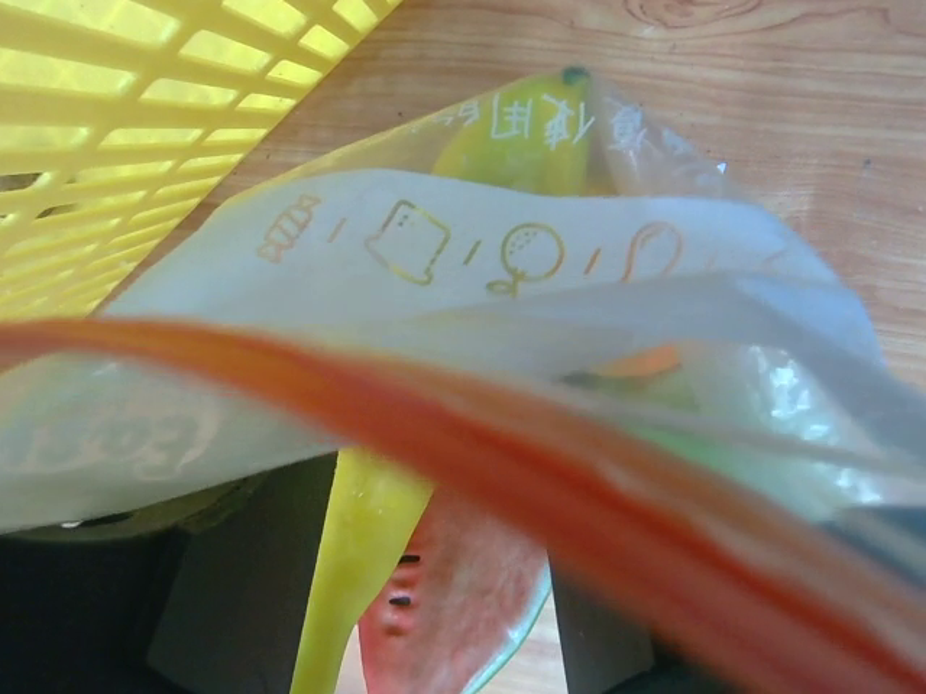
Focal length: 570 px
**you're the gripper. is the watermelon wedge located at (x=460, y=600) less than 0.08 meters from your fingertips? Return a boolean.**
True

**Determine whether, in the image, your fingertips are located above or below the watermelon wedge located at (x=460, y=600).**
Above

